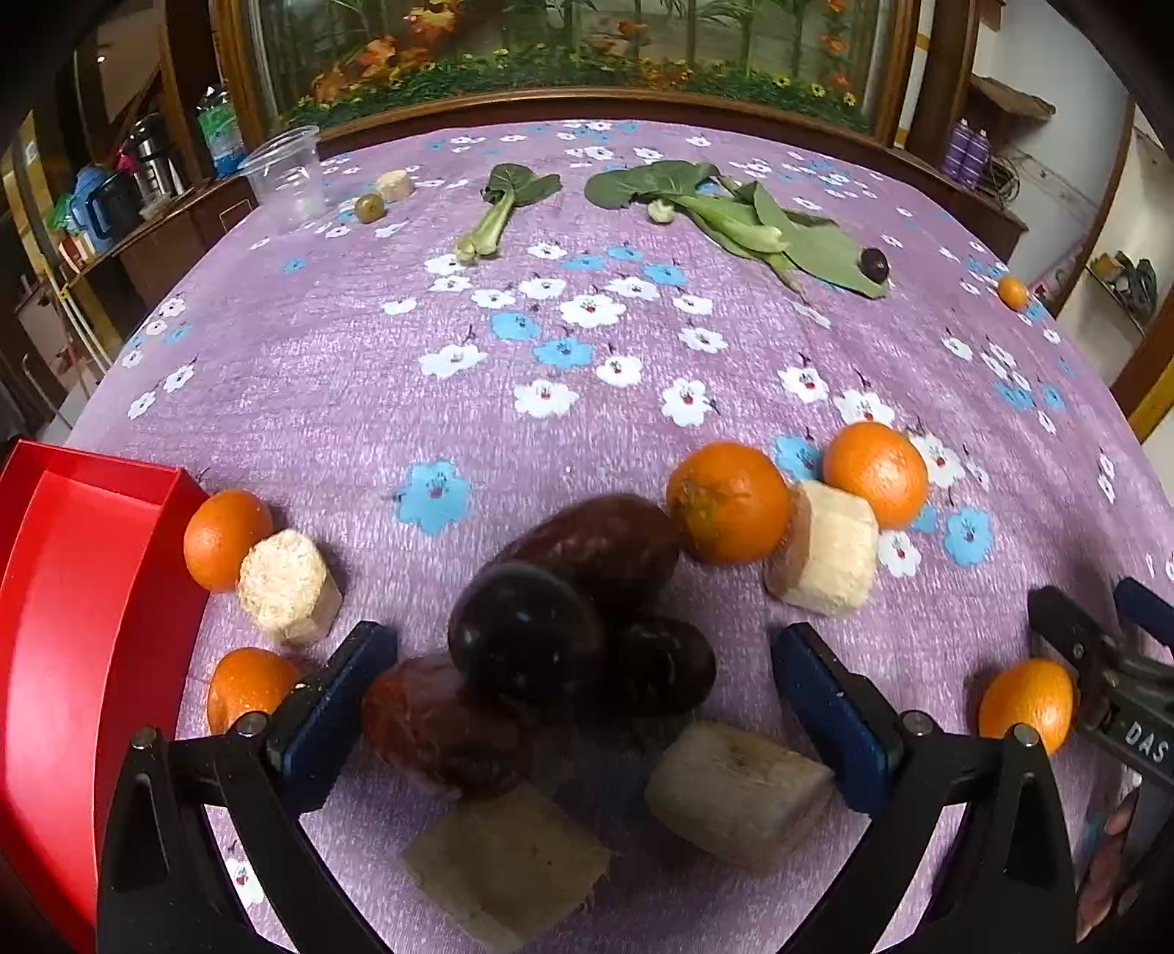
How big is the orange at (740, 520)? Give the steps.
Actual span ≈ 3.2 cm
Edge pixels: (700, 449), (762, 559)
Span in the image = √((762 − 700)² + (559 − 449)²) = 126 px
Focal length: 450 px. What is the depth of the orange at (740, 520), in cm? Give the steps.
Depth = focal length × actual span ÷ span in the image = 450 × 3.2 ÷ 126 = 11.4 cm
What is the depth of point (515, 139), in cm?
37.1
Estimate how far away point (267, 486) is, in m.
0.137
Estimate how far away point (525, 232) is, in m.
0.232
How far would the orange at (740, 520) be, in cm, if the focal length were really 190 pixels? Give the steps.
Depth = focal length × actual span ÷ span in the image = 190 × 3.2 ÷ 126 = 4.8 cm
